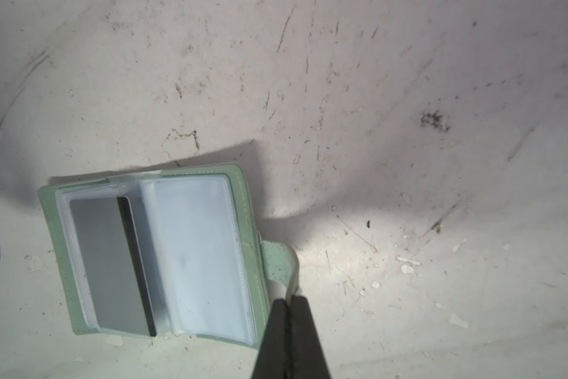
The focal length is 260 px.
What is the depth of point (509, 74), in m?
0.111
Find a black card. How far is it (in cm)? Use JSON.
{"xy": [110, 263], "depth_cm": 16.3}
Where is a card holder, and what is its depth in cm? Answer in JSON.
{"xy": [198, 252], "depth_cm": 15.0}
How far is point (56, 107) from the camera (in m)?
0.169
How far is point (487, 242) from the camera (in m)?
0.124
